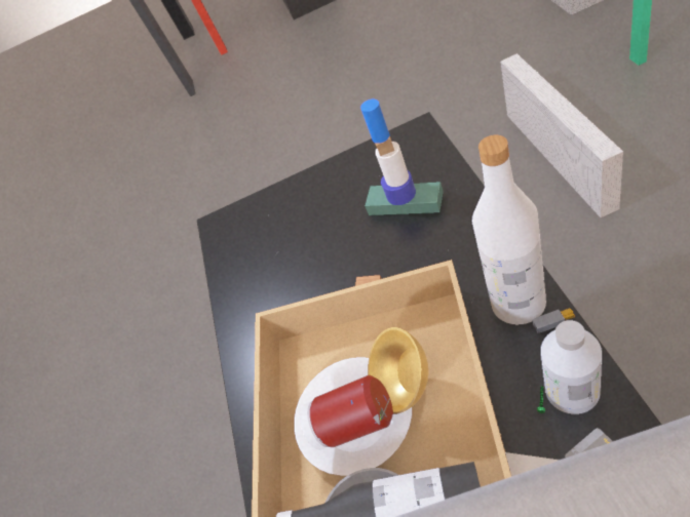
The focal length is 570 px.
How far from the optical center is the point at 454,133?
2.223m

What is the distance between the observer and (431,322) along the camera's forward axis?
837 millimetres

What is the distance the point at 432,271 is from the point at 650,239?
3.816 feet

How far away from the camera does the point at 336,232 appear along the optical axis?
1016 millimetres

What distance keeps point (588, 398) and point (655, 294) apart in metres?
1.062

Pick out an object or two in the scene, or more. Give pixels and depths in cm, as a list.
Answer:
- cylinder (393, 166): 90.7 cm
- plug (551, 319): 76.6 cm
- bottle (572, 367): 62.0 cm
- jar (346, 413): 68.9 cm

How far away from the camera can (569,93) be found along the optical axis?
215.6 cm

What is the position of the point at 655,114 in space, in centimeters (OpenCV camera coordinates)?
(107.6, -50.0, 195.8)

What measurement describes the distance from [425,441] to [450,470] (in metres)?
0.108

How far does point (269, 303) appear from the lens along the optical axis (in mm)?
964

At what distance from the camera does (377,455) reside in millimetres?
725

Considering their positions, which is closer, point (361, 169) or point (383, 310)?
point (383, 310)

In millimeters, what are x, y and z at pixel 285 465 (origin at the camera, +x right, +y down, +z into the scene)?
(-79, 279, 774)

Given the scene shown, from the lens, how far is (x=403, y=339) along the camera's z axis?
0.759 metres

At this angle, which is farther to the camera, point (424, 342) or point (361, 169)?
point (361, 169)

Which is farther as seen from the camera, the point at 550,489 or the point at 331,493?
the point at 331,493

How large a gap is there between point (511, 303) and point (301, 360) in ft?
1.062

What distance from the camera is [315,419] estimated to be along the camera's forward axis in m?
0.706
